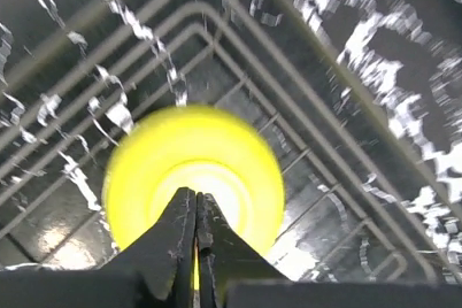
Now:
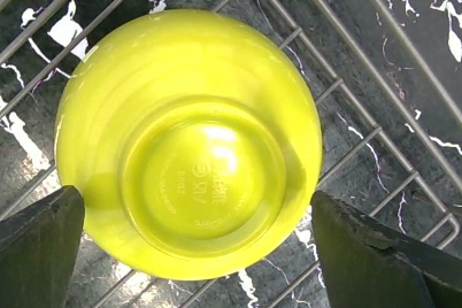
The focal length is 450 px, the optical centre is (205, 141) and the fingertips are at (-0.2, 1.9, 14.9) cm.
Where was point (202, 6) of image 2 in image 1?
[212, 99]
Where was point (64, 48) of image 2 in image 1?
[117, 126]
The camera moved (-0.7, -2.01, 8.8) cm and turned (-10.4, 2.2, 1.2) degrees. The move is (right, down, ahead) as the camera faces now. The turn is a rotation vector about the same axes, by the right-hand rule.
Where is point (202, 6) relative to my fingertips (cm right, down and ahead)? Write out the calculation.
In image 1: (212, 99)
Lens distortion: small
Corrected for the turn = (212, 99) rotated by (10.4, -2.2, -1.2) degrees = (193, 14)
Shift in x = 193 - 202 = -9 px, too small to triangulate
Depth by eye ≈ 20.9 cm
Right of the camera = (x - centre x) * depth / focal length = (202 - 205) * 20.9 / 450 = -0.1 cm
Down from the camera = (y - centre y) * depth / focal length = (6 - 141) * 20.9 / 450 = -6.3 cm
From the fingertips = (right, down, depth) - fingertips = (-0.1, -6.3, 20.9) - (-0.2, 1.9, 14.9) = (0.1, -8.2, 6.0) cm
Between the fingers? no
